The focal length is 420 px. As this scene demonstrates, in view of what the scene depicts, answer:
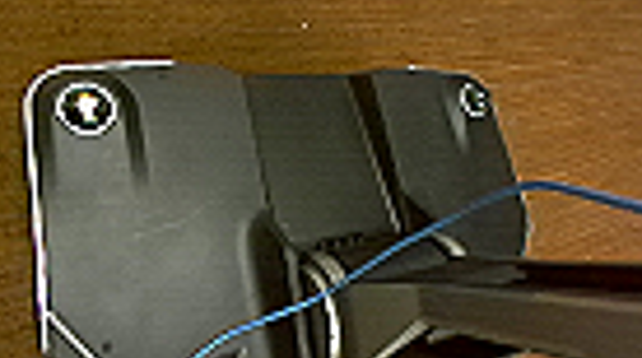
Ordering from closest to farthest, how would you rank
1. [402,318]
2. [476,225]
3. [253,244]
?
[402,318]
[253,244]
[476,225]

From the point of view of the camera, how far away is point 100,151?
1.374ft

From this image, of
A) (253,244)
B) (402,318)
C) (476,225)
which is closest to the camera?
(402,318)

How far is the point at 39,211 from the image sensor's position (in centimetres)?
38.3

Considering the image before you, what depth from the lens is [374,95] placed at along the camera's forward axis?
0.60 m

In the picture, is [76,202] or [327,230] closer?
[76,202]

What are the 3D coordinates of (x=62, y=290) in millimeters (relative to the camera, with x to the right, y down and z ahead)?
(-237, 103, 377)

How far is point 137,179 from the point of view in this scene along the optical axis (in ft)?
1.41

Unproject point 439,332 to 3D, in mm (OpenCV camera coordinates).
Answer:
(96, 125, 342)

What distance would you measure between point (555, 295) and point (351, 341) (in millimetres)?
194

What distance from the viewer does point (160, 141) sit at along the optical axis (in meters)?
0.45

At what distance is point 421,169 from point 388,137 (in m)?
0.07

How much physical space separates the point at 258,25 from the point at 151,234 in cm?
38.2

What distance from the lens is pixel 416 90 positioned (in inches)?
24.80

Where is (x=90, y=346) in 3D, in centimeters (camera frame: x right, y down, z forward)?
(-21.0, 15.3, 37.4)

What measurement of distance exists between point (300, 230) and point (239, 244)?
0.295 feet

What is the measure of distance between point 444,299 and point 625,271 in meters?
0.11

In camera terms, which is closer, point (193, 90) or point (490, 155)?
point (193, 90)

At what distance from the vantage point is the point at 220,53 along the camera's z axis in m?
0.61

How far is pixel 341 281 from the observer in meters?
0.36

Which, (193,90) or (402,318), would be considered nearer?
(402,318)

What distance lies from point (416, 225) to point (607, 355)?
36.2cm

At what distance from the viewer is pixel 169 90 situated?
0.47m
